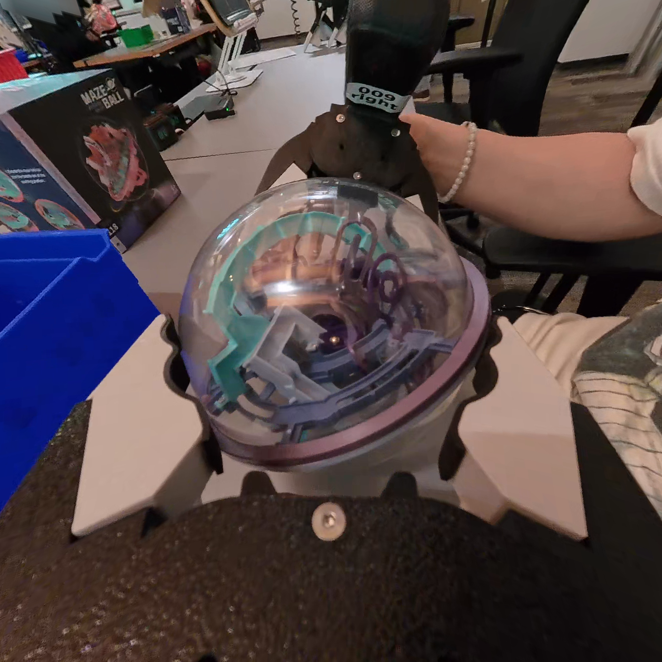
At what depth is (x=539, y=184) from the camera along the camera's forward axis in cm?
26.8

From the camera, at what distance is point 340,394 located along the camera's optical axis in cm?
10.3

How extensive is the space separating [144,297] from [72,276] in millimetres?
72

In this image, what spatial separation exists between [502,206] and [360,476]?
292mm

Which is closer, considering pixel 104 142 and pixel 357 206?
pixel 357 206

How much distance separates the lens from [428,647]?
0.038 m

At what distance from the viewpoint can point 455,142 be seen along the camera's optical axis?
0.258 m

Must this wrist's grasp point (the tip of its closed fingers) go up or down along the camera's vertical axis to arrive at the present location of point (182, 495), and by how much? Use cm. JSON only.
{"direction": "down", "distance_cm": 5.1}

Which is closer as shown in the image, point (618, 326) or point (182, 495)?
point (182, 495)

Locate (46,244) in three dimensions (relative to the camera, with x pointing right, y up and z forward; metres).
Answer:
(-0.253, 0.077, 0.247)

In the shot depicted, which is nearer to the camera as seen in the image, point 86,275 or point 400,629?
point 400,629

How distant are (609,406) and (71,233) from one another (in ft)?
1.409

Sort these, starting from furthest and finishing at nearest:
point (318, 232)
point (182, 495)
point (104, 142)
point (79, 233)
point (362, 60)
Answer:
point (104, 142), point (79, 233), point (362, 60), point (318, 232), point (182, 495)

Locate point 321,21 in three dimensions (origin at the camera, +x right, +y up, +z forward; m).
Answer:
(-0.039, 1.271, 1.142)

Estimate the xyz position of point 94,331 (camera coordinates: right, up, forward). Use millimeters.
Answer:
(-192, 0, 225)

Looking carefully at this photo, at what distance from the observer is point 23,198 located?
1.130 feet

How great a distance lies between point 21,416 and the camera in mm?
181

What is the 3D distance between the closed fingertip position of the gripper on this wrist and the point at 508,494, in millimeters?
113

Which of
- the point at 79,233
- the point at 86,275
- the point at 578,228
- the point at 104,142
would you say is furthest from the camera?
the point at 104,142

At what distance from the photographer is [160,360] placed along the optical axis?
0.304 ft

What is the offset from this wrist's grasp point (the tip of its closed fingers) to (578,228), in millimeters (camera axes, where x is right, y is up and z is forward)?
(255, 91, 134)

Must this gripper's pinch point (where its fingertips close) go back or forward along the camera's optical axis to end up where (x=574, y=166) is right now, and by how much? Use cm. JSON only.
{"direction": "forward", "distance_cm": 10.8}

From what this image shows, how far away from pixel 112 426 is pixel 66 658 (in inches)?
1.75

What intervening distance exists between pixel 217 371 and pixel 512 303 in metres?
1.263

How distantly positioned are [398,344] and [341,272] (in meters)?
0.036

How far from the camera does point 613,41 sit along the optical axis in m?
2.514

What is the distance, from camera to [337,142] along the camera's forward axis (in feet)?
0.649
